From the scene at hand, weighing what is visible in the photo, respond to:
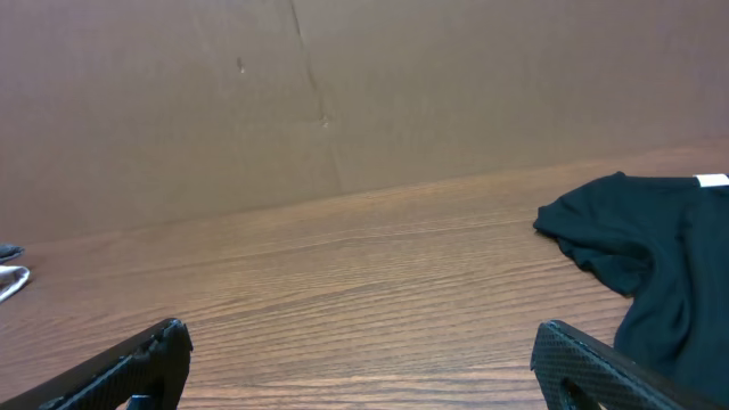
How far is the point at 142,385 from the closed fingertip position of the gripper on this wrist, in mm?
49

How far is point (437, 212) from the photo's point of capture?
52.1 cm

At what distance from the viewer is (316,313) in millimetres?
382

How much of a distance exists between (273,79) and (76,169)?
1.333 feet

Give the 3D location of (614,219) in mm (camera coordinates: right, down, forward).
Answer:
(271, 17, 392)

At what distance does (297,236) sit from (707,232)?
0.459 m

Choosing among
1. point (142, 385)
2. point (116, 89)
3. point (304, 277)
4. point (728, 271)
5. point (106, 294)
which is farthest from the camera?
point (116, 89)

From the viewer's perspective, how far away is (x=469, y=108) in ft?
1.840

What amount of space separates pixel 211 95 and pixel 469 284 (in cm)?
47.0

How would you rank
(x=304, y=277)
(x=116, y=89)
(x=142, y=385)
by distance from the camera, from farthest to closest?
1. (x=116, y=89)
2. (x=304, y=277)
3. (x=142, y=385)

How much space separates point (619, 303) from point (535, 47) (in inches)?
14.43

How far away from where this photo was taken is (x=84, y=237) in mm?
717

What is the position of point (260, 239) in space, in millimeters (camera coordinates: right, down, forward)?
(-152, 54, 557)

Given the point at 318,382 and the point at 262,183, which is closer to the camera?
the point at 318,382

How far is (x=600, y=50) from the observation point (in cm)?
51.1

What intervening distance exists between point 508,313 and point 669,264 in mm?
132

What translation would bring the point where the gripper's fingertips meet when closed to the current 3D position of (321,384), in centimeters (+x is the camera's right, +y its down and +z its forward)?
(-3.2, 11.4, 20.8)

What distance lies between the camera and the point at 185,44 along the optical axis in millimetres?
540

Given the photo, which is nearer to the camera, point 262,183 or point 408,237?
point 408,237

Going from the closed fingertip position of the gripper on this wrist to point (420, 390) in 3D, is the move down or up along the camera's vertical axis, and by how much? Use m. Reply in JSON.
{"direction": "down", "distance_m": 0.107}

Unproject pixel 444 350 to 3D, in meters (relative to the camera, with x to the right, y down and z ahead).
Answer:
(0.070, 0.122, 0.307)

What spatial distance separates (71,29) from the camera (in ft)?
1.765

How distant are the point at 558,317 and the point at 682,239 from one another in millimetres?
147

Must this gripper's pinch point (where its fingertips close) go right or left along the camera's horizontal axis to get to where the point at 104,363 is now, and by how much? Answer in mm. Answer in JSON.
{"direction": "left", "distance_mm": 47}

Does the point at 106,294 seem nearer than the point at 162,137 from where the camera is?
Yes

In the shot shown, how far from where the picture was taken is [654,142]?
0.566 meters

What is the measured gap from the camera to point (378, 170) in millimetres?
618
